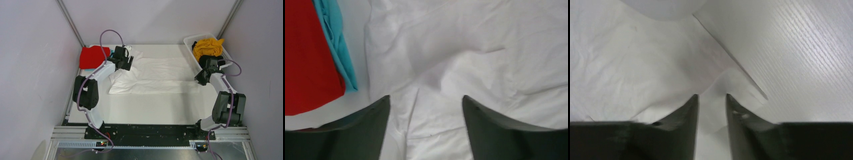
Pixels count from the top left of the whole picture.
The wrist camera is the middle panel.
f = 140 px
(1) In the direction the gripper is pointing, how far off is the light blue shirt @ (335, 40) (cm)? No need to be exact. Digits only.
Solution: 13
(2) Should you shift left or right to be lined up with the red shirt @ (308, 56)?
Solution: left
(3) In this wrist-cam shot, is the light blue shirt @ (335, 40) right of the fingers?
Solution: no
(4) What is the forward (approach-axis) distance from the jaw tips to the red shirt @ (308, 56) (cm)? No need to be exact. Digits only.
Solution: 9
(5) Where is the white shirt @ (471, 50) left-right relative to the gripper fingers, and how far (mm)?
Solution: right by 75
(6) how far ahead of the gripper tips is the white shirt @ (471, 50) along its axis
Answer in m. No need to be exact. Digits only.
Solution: 0.11
